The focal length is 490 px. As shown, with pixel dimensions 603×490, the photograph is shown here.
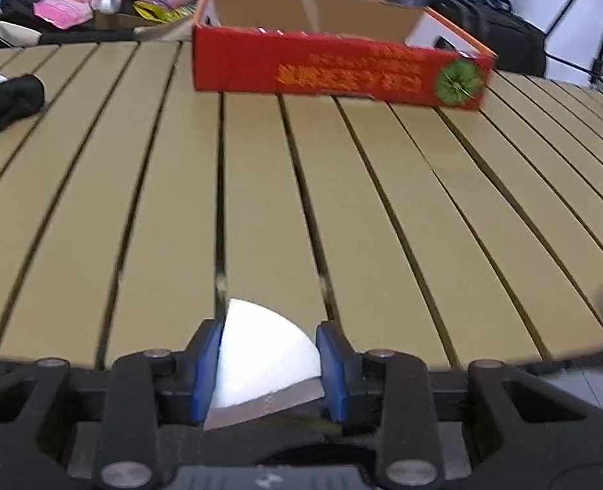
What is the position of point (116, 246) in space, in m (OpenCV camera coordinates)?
(-0.116, 0.002, 0.291)

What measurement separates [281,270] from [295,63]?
27.7 centimetres

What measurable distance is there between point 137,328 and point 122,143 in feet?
0.687

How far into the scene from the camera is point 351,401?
3.91 inches

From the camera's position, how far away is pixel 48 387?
80mm

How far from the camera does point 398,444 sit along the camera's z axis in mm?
70

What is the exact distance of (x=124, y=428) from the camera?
0.234 ft

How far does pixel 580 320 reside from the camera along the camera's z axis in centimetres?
28.2

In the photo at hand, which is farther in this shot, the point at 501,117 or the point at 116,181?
the point at 501,117

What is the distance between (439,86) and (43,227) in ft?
1.403

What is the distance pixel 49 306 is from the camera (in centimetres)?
24.5

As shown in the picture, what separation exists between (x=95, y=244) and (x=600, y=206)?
0.435 m

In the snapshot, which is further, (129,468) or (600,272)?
(600,272)

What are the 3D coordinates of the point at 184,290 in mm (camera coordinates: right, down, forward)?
(-66, 26, 270)

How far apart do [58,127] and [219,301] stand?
26.4 cm

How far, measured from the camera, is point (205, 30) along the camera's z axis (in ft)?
1.471

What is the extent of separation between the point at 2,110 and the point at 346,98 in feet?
1.187

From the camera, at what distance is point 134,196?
33.5 cm

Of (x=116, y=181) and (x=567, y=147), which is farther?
(x=567, y=147)

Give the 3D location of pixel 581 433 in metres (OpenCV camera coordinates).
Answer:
(0.046, 0.031, 0.066)

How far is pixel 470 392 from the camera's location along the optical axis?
3.68 inches

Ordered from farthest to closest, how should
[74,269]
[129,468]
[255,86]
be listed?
[255,86] → [74,269] → [129,468]

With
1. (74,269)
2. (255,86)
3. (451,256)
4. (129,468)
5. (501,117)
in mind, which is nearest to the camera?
(129,468)
